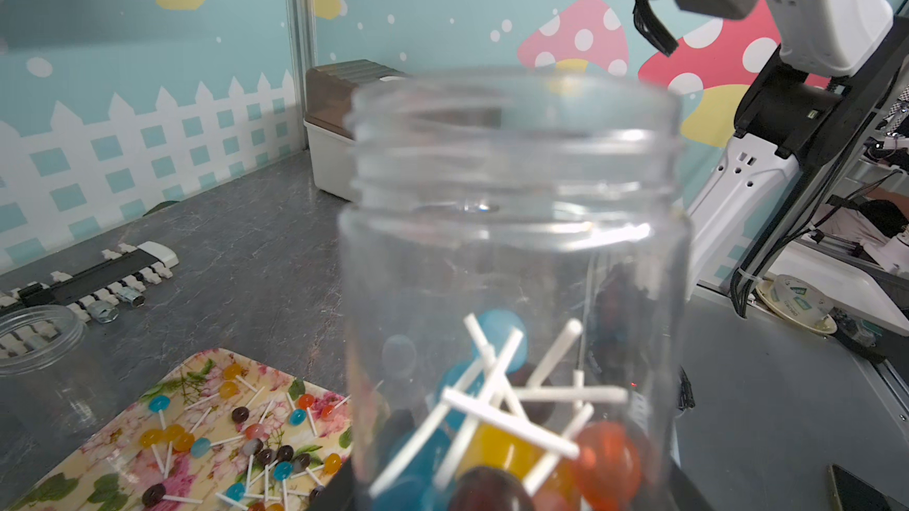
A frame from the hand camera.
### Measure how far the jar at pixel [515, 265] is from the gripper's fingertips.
6 cm

